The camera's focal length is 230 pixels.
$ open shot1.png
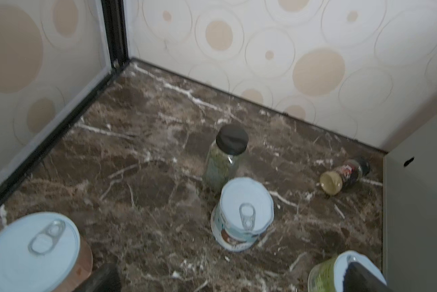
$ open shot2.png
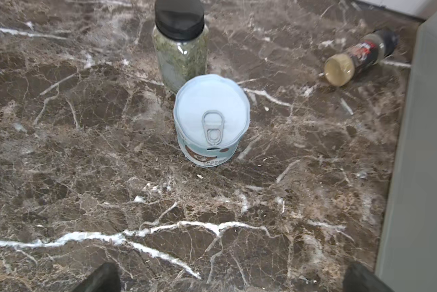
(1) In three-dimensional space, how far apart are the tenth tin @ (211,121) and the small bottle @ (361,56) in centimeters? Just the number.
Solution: 22.9
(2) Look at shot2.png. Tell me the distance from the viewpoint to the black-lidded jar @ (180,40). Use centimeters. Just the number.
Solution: 19.8
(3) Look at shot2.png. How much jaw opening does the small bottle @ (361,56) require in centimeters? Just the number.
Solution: 3.6
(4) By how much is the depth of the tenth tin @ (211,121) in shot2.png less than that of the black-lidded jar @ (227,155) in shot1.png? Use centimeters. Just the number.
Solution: 8.4
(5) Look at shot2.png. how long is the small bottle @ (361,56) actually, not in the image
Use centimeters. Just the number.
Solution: 11.4
